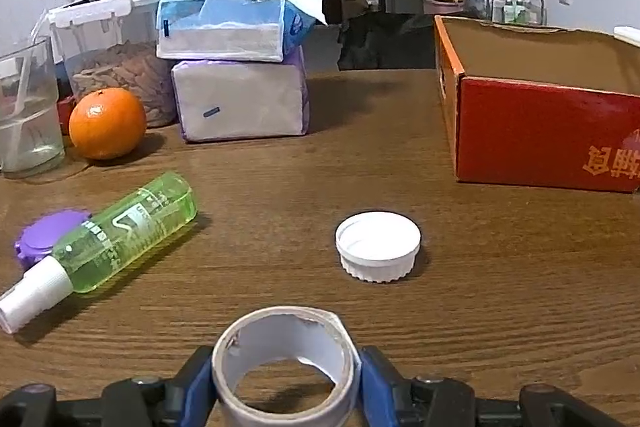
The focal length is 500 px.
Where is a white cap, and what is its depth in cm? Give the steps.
Location: (378, 247)
Endpoints: (335, 247), (419, 247)
Apparent size = 419 - 335 = 84 px
Physical size ≈ 4.0 cm
Depth = focal length × physical size / apparent size = 500 × 4.0 / 84 = 23.8 cm
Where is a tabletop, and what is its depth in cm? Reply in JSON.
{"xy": [495, 270], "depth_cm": 23.6}
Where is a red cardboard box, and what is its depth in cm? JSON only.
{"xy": [622, 149], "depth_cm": 26.7}
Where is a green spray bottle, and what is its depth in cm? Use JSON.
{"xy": [105, 247], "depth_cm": 24.1}
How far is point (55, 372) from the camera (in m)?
0.20
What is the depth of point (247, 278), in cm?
25.0
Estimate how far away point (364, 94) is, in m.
0.47
